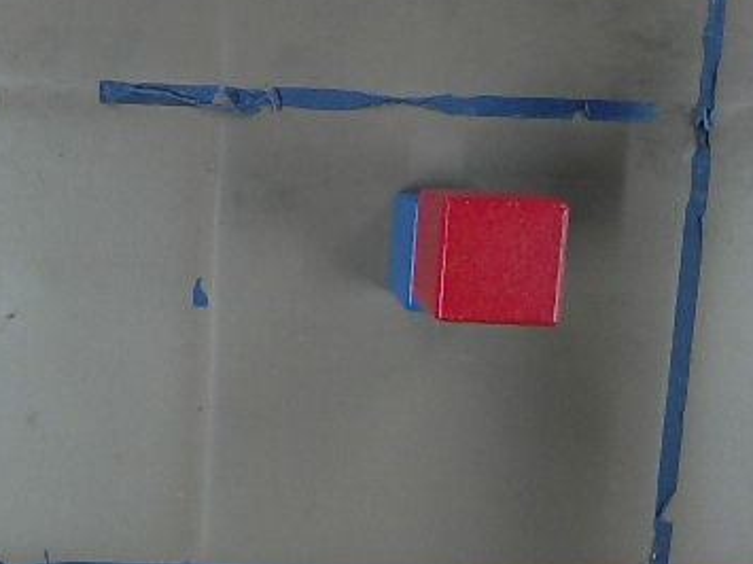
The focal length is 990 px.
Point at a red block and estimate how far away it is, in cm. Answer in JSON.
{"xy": [491, 251], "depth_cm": 38.7}
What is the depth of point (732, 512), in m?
0.503
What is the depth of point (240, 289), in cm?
48.2
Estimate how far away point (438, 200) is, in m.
0.398
